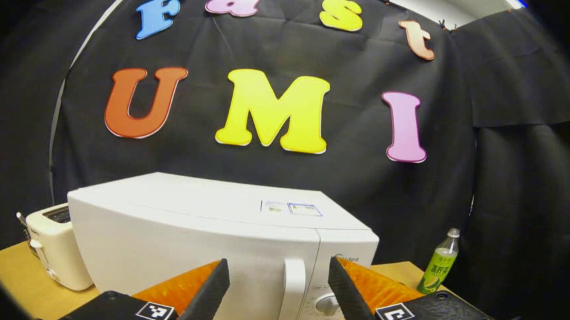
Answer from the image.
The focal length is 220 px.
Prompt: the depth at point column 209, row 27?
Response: It's 64.9 cm away.

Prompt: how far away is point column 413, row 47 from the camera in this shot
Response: It's roughly 71.6 cm from the lens.

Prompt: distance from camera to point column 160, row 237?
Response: It's about 18.7 cm away.

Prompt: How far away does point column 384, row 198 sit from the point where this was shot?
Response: Roughly 66.2 cm.

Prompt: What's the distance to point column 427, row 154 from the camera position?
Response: 68.3 cm, roughly.

